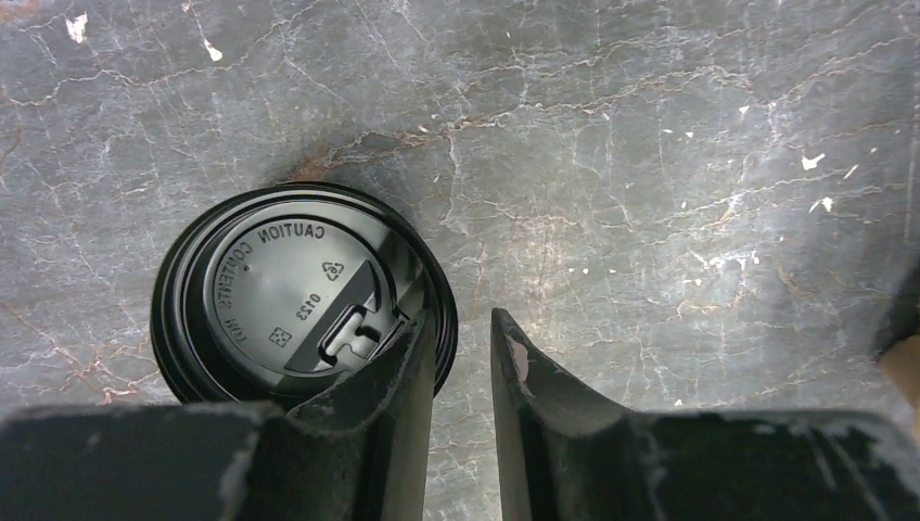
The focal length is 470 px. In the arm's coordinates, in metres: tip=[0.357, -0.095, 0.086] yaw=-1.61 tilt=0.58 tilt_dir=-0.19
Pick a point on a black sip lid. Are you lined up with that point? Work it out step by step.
Black sip lid: at (302, 271)
Going straight down, the gripper lands at: (457, 301)
Gap right in the image ≈ -0.052 m
Gap up in the image ≈ 0.014 m
Image right, in the arm's axes = (cos(yaw), sin(yaw)) = (cos(-1.61), sin(-1.61)) = (-0.039, -0.999)
Image up, in the arm's axes = (-sin(yaw), cos(yaw)) = (0.999, -0.039)
Move = gap right * image right + gap up * image up = -0.052 * (-0.039, -0.999) + 0.014 * (0.999, -0.039) = (0.016, 0.051) m
Target = tip + move = (0.357, -0.095) + (0.016, 0.051) = (0.373, -0.044) m
Distance to move = sqrt(0.016^2 + 0.051^2) = 0.053 m
Lined up (within 0.02 m)? 0.053 >= 0.02, so no
